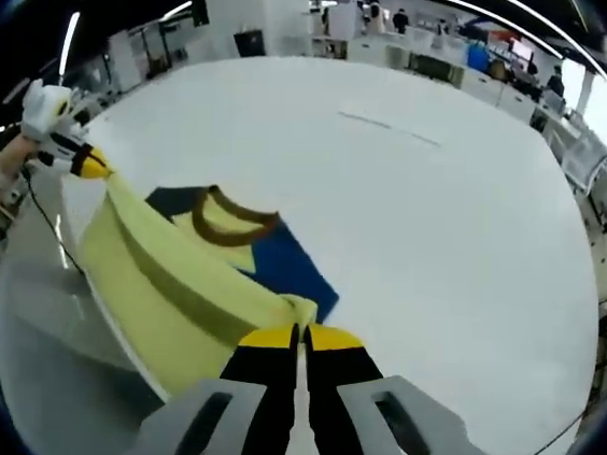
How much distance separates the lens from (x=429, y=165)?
0.339m

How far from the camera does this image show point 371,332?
0.191 meters

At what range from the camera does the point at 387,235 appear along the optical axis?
0.257 m

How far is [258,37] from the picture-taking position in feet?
6.191

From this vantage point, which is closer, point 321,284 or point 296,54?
point 321,284

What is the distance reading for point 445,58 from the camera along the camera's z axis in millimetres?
1351

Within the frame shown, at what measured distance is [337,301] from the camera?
0.212m

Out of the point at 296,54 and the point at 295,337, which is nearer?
the point at 295,337

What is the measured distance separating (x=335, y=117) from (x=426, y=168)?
0.227m

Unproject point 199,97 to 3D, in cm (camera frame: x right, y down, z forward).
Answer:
(-36.3, -45.5, 64.5)

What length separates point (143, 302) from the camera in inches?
7.86

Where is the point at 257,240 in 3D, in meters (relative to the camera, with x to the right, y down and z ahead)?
(-0.053, 0.015, 0.261)

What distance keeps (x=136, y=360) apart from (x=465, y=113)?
2.955 ft

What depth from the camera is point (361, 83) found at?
61.1cm

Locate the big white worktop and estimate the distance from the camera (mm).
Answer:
(435,224), 262 mm

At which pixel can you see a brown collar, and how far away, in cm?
(230, 219), 28.5 cm

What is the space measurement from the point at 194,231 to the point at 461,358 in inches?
13.64

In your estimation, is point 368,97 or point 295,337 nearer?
point 295,337

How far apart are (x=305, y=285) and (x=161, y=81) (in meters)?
1.674
